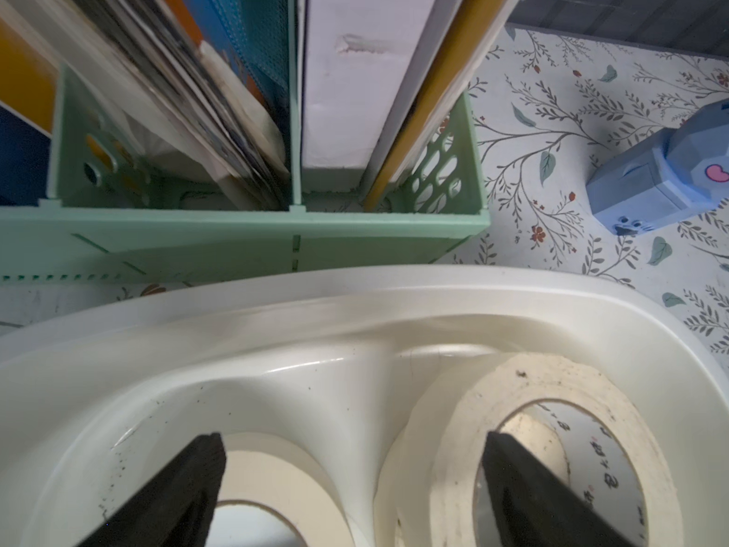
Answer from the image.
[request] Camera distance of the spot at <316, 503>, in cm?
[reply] 14.1
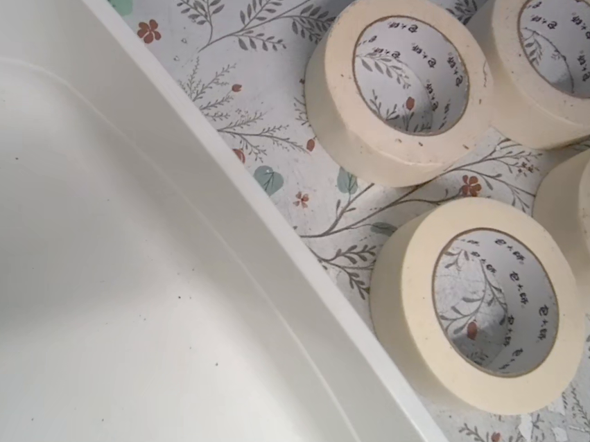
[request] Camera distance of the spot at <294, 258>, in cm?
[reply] 20.0
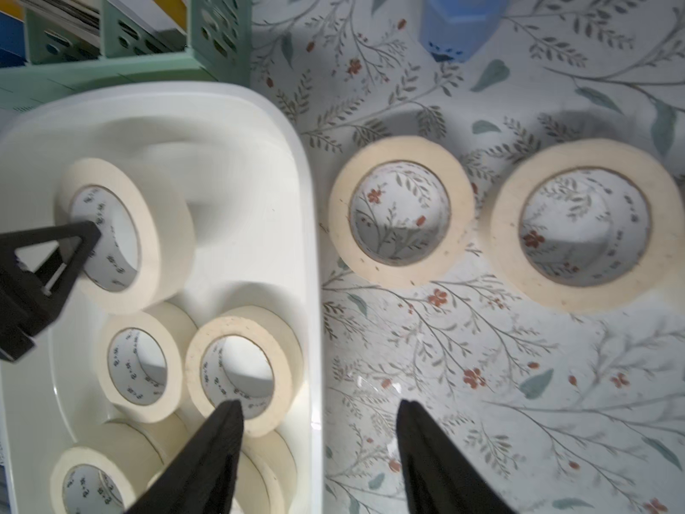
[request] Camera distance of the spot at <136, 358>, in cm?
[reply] 33.4
